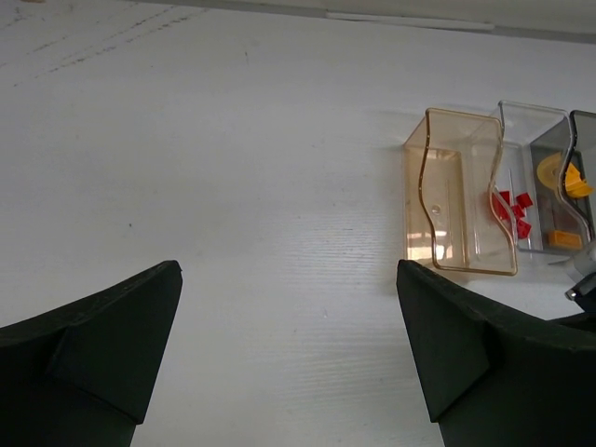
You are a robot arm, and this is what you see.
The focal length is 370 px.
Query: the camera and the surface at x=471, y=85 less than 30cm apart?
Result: No
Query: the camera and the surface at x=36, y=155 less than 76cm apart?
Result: Yes
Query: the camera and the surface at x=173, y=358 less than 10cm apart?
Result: No
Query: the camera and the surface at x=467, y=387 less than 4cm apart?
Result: No
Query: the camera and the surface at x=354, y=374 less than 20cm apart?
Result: No
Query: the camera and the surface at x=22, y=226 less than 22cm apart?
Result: No
